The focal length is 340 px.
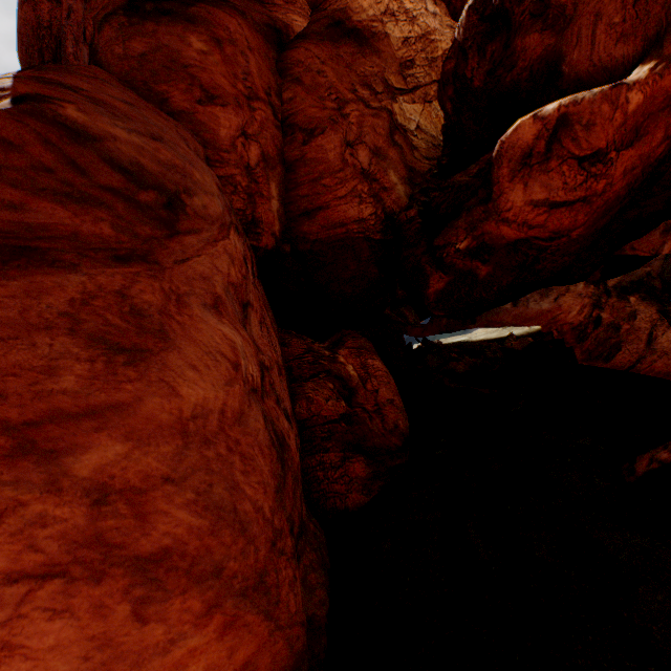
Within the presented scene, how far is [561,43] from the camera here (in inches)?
360

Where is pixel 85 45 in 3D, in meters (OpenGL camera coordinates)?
(-10.51, 12.18, -14.10)

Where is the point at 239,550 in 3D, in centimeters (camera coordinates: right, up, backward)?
(-191, -429, -668)

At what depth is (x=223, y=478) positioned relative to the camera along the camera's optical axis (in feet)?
23.7

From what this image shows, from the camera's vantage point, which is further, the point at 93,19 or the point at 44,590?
the point at 93,19

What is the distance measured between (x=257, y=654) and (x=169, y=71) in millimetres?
18063

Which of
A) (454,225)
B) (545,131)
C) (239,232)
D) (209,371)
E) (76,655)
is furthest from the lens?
(239,232)

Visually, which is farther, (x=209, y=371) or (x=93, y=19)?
(x=93, y=19)

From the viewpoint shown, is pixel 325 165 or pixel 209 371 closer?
pixel 209 371

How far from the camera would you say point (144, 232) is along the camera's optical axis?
8570mm

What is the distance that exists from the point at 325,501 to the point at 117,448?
26.6 ft

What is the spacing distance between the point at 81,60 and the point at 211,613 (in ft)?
70.0

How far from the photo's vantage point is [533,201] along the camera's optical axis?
9.70m

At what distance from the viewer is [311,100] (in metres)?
15.0

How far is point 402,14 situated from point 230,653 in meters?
24.9

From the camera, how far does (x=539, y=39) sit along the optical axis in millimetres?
9781

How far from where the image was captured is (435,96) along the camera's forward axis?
58.9ft

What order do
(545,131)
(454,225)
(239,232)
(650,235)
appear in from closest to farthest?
1. (545,131)
2. (454,225)
3. (239,232)
4. (650,235)

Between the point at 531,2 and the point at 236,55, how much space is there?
10560mm

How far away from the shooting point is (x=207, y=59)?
42.5 feet

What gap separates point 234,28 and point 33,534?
57.3 ft

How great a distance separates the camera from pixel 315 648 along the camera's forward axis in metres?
8.22

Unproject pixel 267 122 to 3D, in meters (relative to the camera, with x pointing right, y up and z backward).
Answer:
(-2.97, 9.37, -14.73)
